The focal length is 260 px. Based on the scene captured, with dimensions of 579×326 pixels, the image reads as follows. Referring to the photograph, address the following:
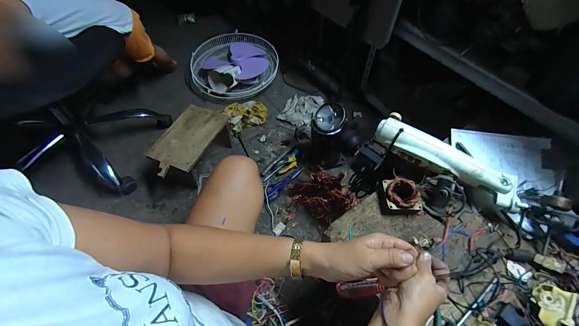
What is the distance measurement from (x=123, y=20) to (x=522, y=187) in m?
1.226

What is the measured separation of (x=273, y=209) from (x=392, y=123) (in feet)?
1.741

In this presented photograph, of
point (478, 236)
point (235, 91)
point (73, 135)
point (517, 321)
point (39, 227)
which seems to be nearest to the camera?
point (39, 227)

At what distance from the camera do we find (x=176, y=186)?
0.968 m

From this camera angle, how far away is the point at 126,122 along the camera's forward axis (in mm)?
1100

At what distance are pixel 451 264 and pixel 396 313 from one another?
0.275m

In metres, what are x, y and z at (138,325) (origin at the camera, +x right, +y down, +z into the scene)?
(-0.130, 0.140, 0.226)

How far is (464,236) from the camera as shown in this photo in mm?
561

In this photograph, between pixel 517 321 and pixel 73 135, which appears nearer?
pixel 517 321

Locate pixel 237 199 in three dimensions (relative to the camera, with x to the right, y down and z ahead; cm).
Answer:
(-11.7, 8.2, 58.7)

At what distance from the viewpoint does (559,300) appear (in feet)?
1.475

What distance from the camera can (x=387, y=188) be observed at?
595 mm

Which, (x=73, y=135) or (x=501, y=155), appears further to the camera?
(x=73, y=135)

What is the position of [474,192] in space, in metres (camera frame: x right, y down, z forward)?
(0.432, 0.070, 0.612)

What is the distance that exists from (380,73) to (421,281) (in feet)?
3.216

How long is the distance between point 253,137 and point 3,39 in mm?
765

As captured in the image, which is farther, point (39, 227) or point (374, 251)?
point (374, 251)

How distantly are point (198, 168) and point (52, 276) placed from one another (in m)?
0.869

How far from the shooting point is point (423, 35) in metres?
0.894

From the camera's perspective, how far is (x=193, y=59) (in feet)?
4.371

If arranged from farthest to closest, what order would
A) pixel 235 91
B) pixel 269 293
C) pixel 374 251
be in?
pixel 235 91 > pixel 269 293 > pixel 374 251

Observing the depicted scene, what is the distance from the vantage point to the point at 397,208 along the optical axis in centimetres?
56.8

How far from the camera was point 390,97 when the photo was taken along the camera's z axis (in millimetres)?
1166
